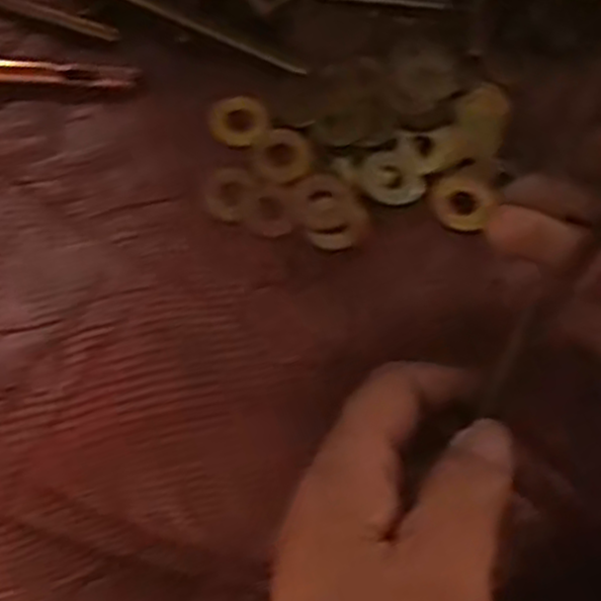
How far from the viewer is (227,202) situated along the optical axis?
306 millimetres

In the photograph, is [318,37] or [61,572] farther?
[318,37]

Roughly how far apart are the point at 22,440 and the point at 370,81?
19.3cm

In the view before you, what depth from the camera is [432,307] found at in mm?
290

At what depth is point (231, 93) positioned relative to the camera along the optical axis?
1.080 feet

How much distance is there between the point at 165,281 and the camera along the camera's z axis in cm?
28.8

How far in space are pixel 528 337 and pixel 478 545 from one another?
7.0 centimetres

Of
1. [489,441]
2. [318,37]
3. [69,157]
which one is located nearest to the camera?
[489,441]

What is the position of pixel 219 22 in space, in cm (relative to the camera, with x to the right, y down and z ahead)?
(-3.5, -12.0, 34.6)

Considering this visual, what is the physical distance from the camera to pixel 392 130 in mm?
321

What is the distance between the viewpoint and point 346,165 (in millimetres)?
316

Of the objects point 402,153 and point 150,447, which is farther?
point 402,153

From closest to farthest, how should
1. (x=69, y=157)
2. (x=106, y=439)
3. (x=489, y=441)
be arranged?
(x=489, y=441)
(x=106, y=439)
(x=69, y=157)

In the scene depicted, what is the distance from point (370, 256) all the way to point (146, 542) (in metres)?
0.132

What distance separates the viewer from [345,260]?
297 millimetres

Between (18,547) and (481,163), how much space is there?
0.741 ft

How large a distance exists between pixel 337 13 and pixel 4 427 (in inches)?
8.93

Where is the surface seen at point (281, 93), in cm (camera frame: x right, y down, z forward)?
(-0.8, -8.5, 32.9)

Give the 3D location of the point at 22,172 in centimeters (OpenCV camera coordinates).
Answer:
(-10.8, -5.0, 30.9)

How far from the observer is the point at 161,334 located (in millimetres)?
278

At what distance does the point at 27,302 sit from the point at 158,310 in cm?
4.6

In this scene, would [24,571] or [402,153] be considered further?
[402,153]

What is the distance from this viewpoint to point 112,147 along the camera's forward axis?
0.314m
